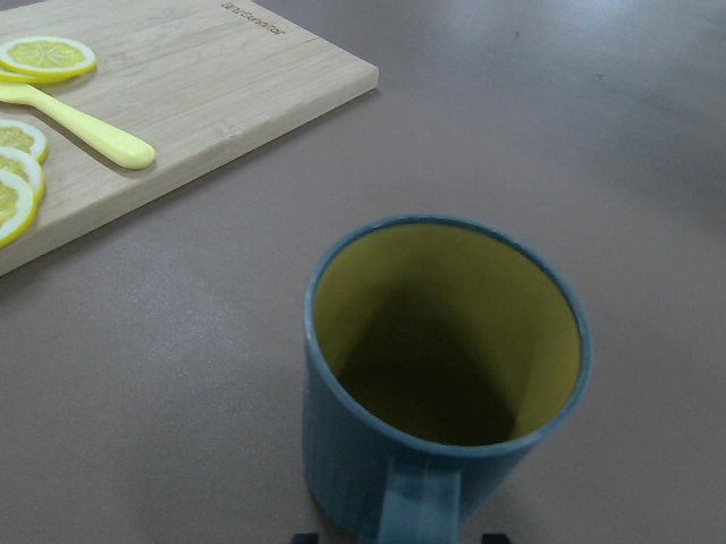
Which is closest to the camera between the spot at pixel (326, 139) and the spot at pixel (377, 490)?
I'd say the spot at pixel (377, 490).

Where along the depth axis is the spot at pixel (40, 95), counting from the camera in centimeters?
Approximately 32 cm.

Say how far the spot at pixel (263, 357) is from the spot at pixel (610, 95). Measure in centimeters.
Best guess: 39 cm.

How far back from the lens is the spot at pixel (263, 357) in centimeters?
Estimated at 24 cm.

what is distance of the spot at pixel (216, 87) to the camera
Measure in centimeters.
Depth: 36 cm.

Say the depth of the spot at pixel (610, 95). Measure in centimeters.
Depth: 46 cm.

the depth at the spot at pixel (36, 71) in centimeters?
That's 32 cm.

